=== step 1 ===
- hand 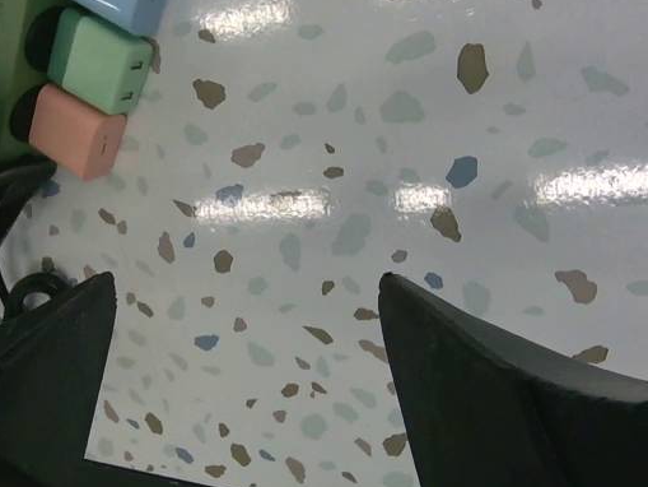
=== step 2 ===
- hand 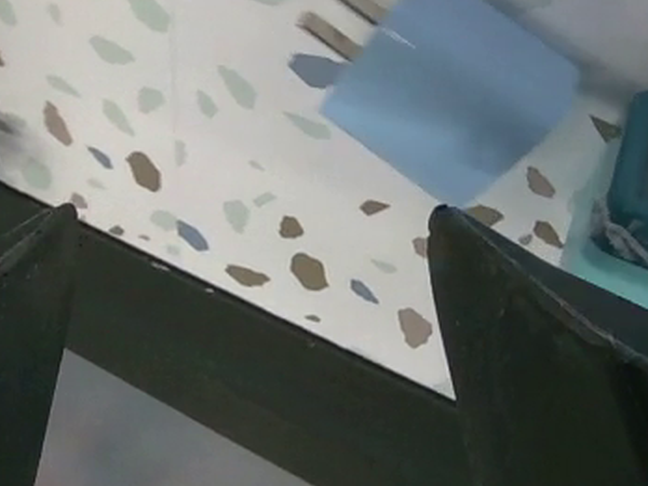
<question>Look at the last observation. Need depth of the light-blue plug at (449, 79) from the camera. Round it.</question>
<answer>6 inches.</answer>
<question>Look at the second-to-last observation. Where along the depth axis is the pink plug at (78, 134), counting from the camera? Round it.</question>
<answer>11 inches.</answer>
